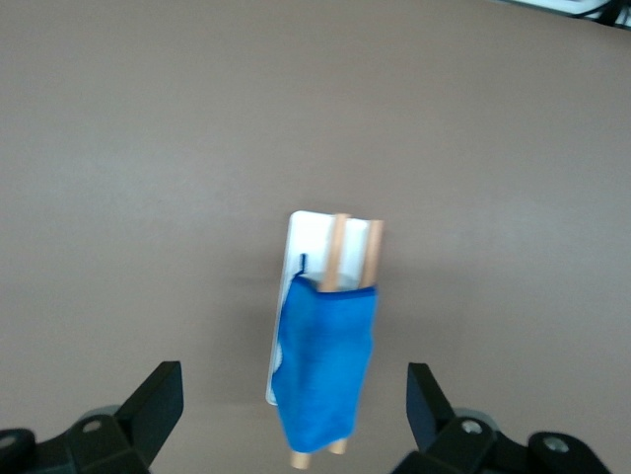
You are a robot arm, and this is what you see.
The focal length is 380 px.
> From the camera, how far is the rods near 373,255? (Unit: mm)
382 mm
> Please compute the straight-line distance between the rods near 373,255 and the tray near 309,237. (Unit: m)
0.119 m
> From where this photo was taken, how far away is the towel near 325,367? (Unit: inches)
13.9 in
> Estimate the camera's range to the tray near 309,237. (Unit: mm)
479 mm
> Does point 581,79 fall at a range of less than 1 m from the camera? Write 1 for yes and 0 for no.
1
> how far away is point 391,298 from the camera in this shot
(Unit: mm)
499 mm
